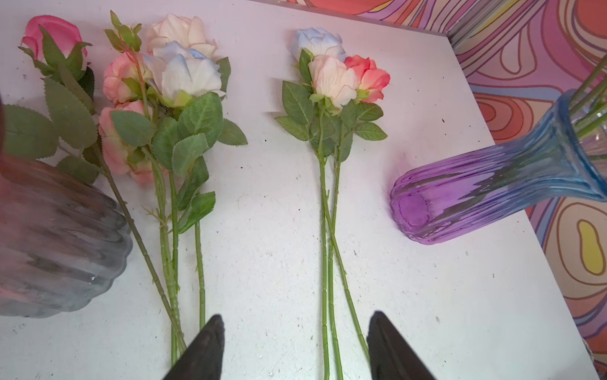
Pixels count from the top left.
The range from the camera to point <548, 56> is 52.8 centimetres.
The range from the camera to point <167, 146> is 23.7 centimetres.
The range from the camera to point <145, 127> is 24.3 centimetres.
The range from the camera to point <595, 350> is 51.6 centimetres.
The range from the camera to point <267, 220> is 31.9 centimetres.
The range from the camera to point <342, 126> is 39.7 centimetres.
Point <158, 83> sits 24.1 centimetres from the camera.
